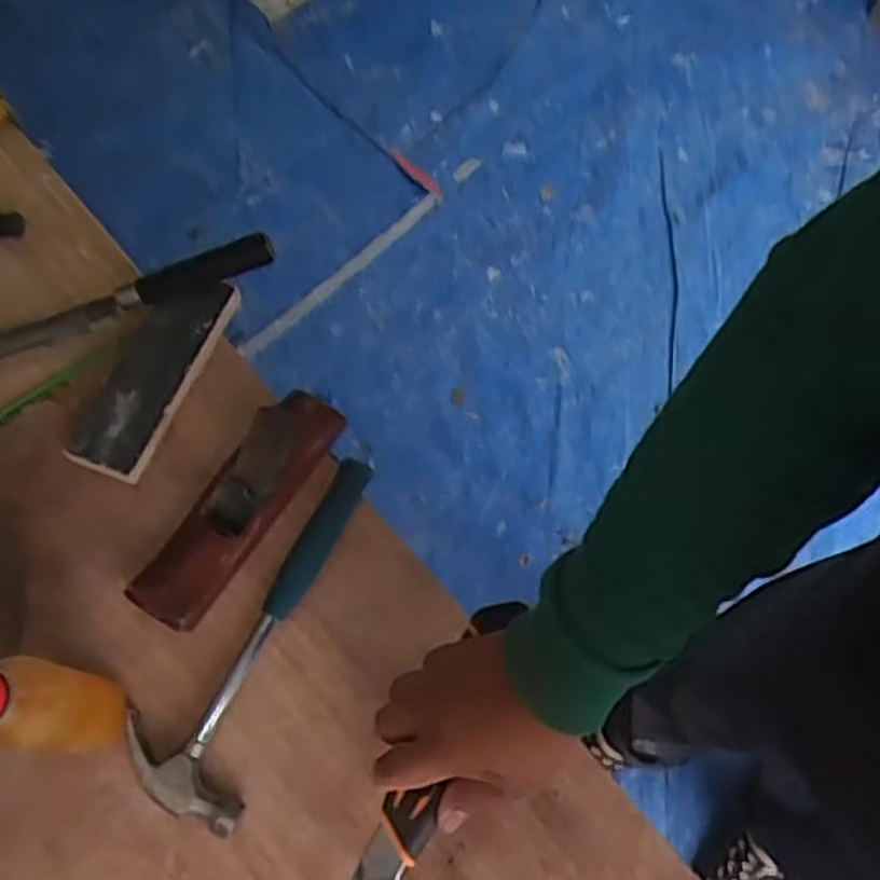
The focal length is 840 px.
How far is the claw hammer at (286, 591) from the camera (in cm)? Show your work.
Opposite edges: (352, 456), (211, 830)
Actual span parallel to the image plane ≈ 28.2 cm
Span in the image = √((352 - 211)² + (830 - 456)²) = 400 px
Distance = focal length · actual span / span in the image = 840 · 28.2 / 400 = 59.2 cm
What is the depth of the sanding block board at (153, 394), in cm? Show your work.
Opposite edges: (223, 282), (108, 476)
Actual span parallel to the image plane ≈ 17.6 cm
Span in the image = √((223 - 108)² + (476 - 282)²) = 226 px
Distance = focal length · actual span / span in the image = 840 · 17.6 / 226 = 65.4 cm
